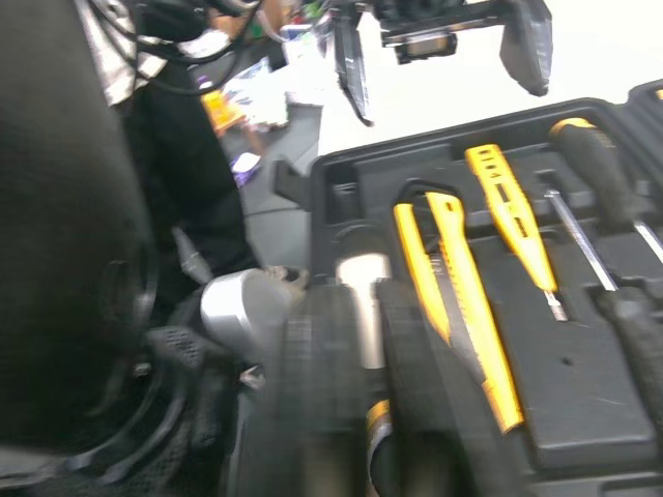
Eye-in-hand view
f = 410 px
Input: Work out whether the spot at pixel <429, 284> or the spot at pixel <419, 191> is the more distant one.
Output: spot at pixel <419, 191>
Input: between the spot at pixel <510, 257> and the spot at pixel <620, 472> which is further from camera
Output: spot at pixel <510, 257>
Input: Okay, the spot at pixel <658, 216> versus the spot at pixel <507, 369>: which one's closer to the camera?
Output: spot at pixel <507, 369>
Input: What's the as-the-crow-flies distance from the spot at pixel <568, 475> to the spot at pixel <658, 216>? Answer in m.
Output: 0.126
